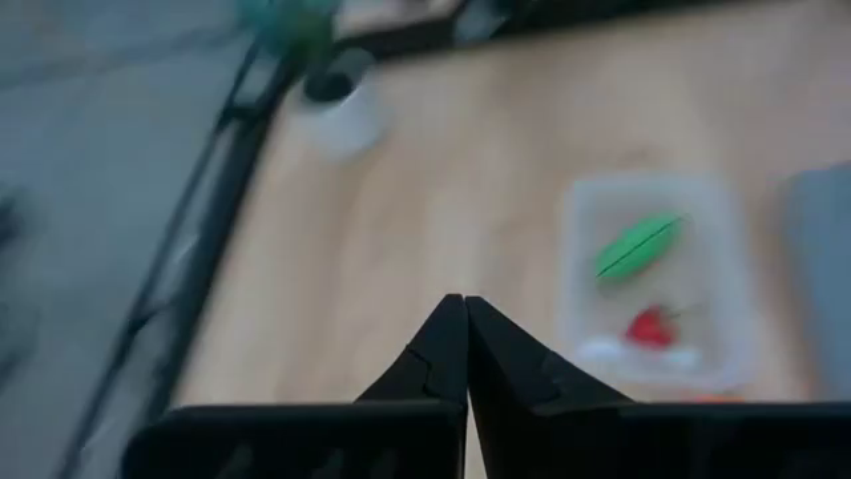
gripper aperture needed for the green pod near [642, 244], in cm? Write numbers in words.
three centimetres
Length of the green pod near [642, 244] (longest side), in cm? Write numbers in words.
nine centimetres
